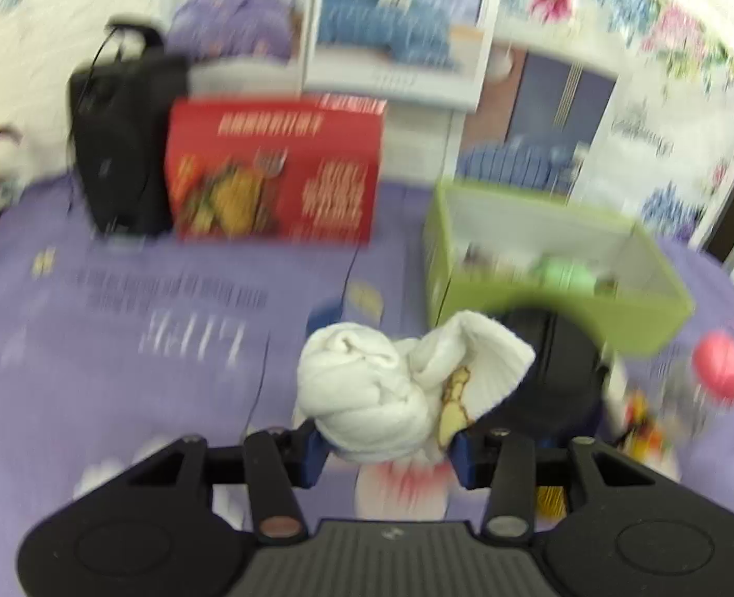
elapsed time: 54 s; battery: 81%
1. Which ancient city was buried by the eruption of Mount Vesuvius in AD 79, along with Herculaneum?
Pompeii
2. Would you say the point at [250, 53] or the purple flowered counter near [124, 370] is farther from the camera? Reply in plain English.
Of the point at [250, 53] and the purple flowered counter near [124, 370], the camera is farther from the point at [250, 53].
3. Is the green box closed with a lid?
No, it is open at the top.
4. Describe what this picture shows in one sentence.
A black gripper holds a bundled white cloth above a purple printed surface, with a red box, a black speaker-like device and an open green box behind it.
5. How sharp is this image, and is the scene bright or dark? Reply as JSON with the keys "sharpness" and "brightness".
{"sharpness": "blurry", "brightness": "bright"}
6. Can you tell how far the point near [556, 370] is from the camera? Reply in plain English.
The range from the camera to the point near [556, 370] is 18.6 centimetres.
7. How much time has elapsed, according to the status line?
54 seconds
